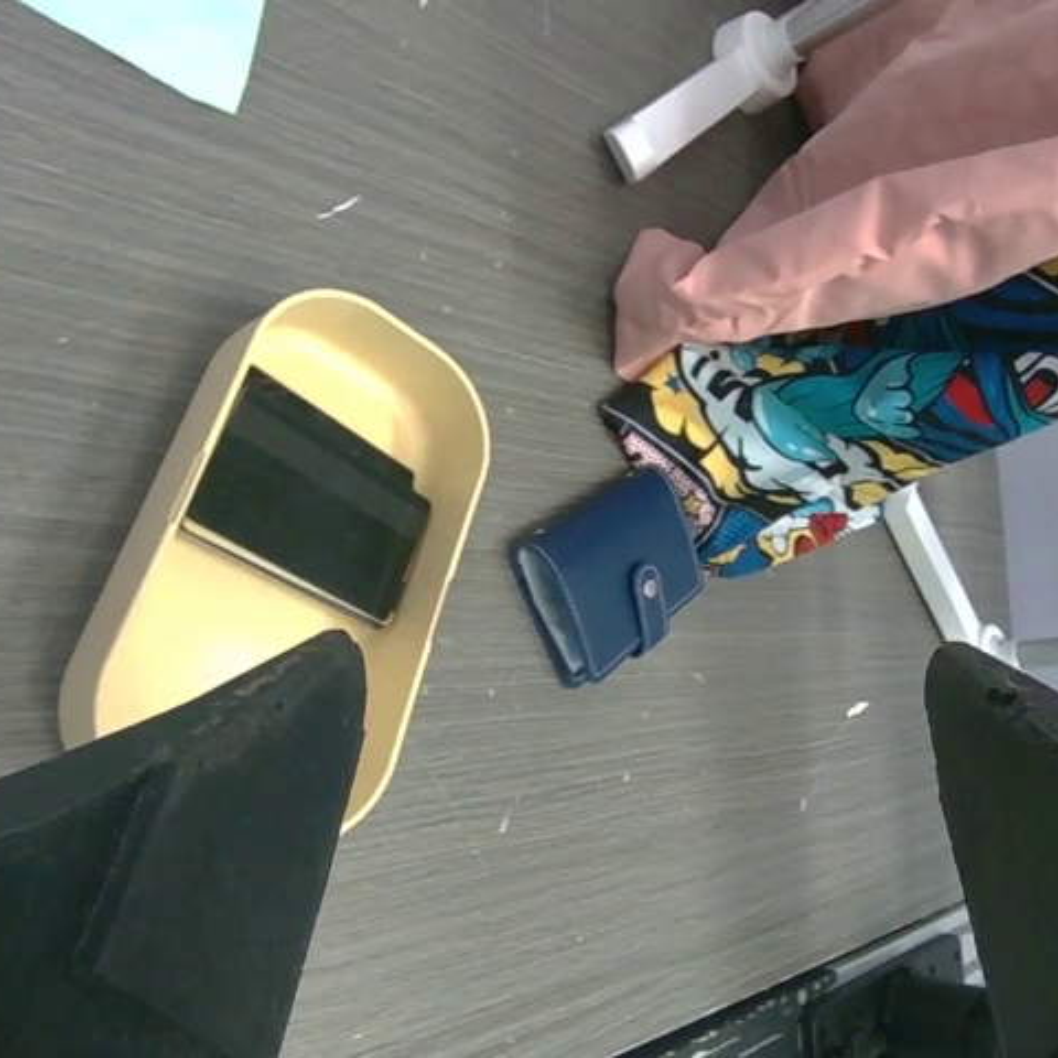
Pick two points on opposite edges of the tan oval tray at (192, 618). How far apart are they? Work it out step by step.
Physical size ≈ 10.6 cm
Opposite edges: (145, 500), (445, 594)
Size in pixels = √((445 - 145)² + (594 - 500)²) = 314 px
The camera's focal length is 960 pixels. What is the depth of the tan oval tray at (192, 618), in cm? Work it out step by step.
Depth = focal length · physical size / size in pixels = 960 · 10.6 / 314 = 32.4 cm
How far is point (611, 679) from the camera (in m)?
0.475
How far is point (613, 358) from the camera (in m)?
0.504
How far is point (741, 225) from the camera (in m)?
0.577
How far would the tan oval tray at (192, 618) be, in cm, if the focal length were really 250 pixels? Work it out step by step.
Depth = focal length · physical size / size in pixels = 250 · 10.6 / 314 = 8.4 cm
